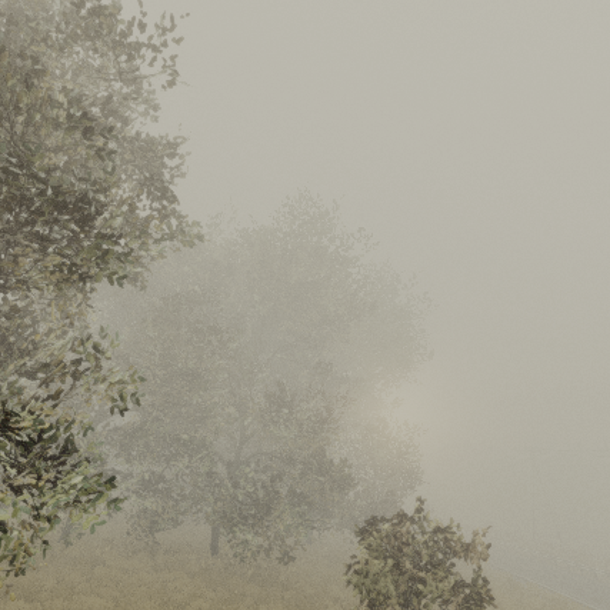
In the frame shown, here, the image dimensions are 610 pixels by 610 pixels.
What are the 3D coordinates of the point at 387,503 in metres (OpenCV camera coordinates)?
(4.56, 10.75, 25.01)

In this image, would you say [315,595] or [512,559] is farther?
[512,559]

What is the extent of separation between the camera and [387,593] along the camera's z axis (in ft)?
31.2

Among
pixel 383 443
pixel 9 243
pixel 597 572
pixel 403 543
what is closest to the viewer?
pixel 9 243

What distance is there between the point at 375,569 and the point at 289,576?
35.0 ft

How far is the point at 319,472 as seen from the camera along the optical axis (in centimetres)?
1907

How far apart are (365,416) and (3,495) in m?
31.5

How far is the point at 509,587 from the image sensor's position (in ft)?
78.6

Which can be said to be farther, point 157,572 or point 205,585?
point 157,572

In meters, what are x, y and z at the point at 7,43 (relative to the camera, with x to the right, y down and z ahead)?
(-3.80, -3.36, 5.91)

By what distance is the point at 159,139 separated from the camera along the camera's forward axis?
7.79 meters

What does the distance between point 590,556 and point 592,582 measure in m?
7.55

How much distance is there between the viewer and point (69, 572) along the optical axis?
15109mm

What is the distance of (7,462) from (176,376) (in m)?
13.3

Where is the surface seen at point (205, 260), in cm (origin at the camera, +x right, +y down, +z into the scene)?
(-489, -222, 2271)

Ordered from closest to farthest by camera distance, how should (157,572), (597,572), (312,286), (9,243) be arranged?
(9,243) < (157,572) < (312,286) < (597,572)

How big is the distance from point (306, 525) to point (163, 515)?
20.5 ft

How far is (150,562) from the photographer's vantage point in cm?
1761

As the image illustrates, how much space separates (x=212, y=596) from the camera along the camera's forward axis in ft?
45.7

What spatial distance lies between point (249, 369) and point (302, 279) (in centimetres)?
508

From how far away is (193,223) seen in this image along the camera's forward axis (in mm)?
8153

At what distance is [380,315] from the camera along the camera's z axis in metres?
30.8

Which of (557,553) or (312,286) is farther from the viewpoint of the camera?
(557,553)
